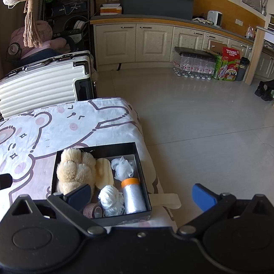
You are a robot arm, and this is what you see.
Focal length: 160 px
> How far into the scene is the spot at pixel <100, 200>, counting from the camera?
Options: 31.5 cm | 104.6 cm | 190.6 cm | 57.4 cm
31.5 cm
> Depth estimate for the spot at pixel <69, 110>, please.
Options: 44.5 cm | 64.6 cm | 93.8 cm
64.6 cm
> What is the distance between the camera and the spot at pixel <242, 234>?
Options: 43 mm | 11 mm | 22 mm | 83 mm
43 mm
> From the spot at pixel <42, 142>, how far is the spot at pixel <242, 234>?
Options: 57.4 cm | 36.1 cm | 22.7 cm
57.4 cm
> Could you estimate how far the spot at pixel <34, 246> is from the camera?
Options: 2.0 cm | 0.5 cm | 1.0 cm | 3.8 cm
3.8 cm
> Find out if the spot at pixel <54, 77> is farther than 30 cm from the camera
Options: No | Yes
Yes
